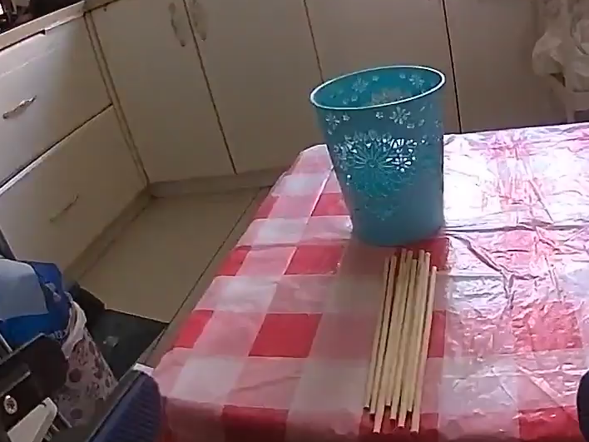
What gripper opening do I need for the blue basket (centimetres)? Just the number.
11.0
